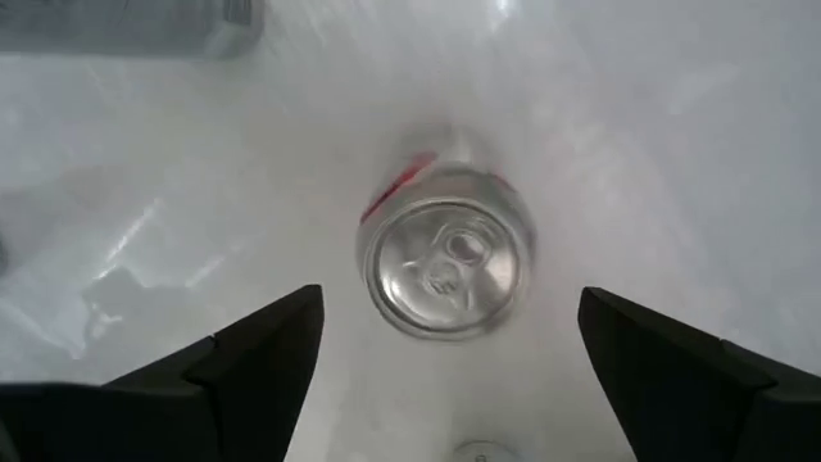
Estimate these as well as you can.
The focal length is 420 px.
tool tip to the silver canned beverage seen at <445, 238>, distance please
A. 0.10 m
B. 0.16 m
B. 0.16 m
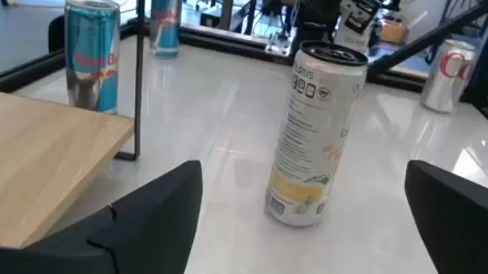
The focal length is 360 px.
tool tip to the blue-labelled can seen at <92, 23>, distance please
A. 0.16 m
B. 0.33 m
B. 0.33 m
